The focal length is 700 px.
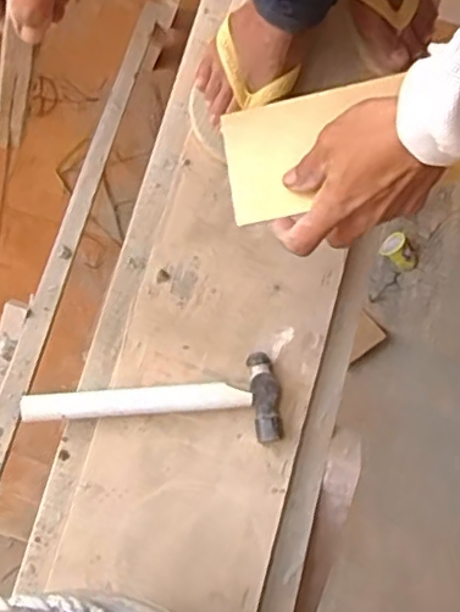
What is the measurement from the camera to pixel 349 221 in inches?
19.11

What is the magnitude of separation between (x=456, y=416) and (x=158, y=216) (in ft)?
4.357

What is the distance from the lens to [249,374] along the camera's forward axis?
72.4cm

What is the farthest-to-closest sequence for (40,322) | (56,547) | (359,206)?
1. (40,322)
2. (56,547)
3. (359,206)

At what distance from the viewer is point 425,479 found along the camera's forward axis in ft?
5.909

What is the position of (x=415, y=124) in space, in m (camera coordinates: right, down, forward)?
(0.111, -0.109, 0.422)

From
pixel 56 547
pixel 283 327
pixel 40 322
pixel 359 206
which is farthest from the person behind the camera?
pixel 40 322

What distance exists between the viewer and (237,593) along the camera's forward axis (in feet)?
2.249

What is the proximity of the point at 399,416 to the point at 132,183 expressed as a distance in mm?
910

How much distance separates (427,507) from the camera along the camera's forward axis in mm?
1792

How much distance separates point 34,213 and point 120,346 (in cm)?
117.1

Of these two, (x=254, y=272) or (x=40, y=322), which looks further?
(x=40, y=322)

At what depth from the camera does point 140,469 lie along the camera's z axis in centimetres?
70.0

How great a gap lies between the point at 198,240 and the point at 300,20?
0.819ft

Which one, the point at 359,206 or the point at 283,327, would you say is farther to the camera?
the point at 283,327

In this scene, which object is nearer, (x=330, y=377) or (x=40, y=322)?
(x=330, y=377)

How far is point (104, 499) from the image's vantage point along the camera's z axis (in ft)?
2.268

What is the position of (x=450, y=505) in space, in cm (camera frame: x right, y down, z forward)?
(56.4, 51.0, 180.0)

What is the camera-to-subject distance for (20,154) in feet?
5.723

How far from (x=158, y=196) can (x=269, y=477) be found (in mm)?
322

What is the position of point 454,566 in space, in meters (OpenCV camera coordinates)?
(0.562, 0.653, 1.764)

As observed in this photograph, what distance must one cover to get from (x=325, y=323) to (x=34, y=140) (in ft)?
4.149

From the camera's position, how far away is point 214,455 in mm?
712
